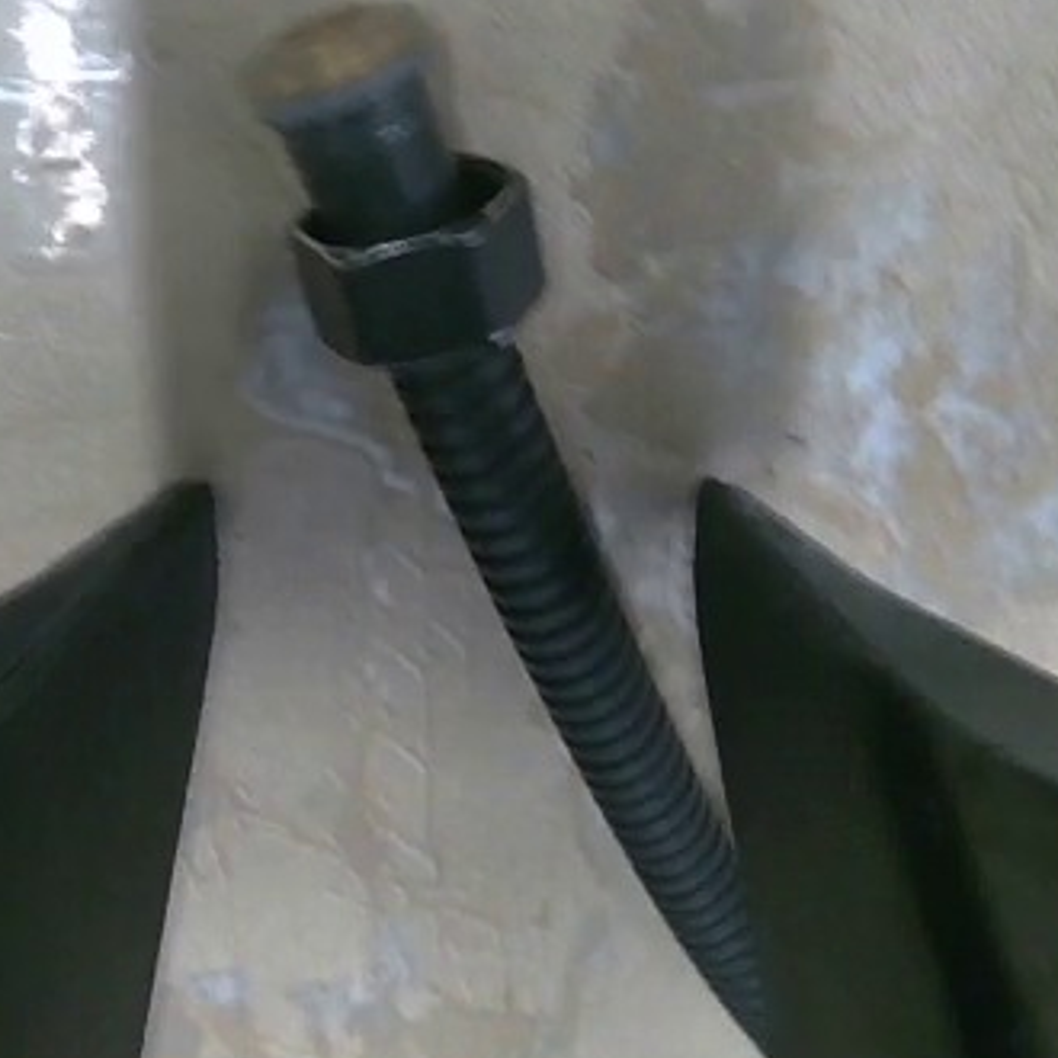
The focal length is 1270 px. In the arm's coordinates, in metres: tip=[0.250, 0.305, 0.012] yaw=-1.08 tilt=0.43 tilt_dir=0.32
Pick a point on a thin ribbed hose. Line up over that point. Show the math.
Thin ribbed hose: pixel (472, 402)
Going straight down, the gripper lands at: (452, 507)
Gap right in the picture ≈ 0.001 m
Gap up in the picture ≈ 0.023 m
Picture right, in the arm's axes = (cos(yaw), sin(yaw)) = (cos(-1.08), sin(-1.08)) = (0.471, -0.882)
Picture up, in the arm's axes = (-sin(yaw), cos(yaw)) = (0.882, 0.471)
Move = gap right * picture right + gap up * picture up = 0.001 * (0.471, -0.882) + 0.023 * (0.882, 0.471) = (0.021, 0.010) m
Target = tip + move = (0.250, 0.305) + (0.021, 0.010) = (0.271, 0.315) m
Length of the move = sqrt(0.021^2 + 0.010^2) = 0.023 m
Lined up before moving (within 0.02 m)? 0.023 >= 0.02, so no
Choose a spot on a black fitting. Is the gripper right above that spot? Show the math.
Black fitting: pixel (421, 270)
Going straight down, the gripper lands at: (452, 507)
Gap right in the picture ≈ -0.004 m
Gap up in the picture ≈ 0.039 m
Picture right, in the arm's axes = (cos(yaw), sin(yaw)) = (cos(-1.08), sin(-1.08)) = (0.471, -0.882)
Picture up, in the arm's axes = (-sin(yaw), cos(yaw)) = (0.882, 0.471)
Move = gap right * picture right + gap up * picture up = -0.004 * (0.471, -0.882) + 0.039 * (0.882, 0.471) = (0.033, 0.022) m
Target = tip + move = (0.250, 0.305) + (0.033, 0.022) = (0.283, 0.327) m
Length of the move = sqrt(0.033^2 + 0.022^2) = 0.040 m
Lined up (within 0.02 m)? 0.040 >= 0.02, so no
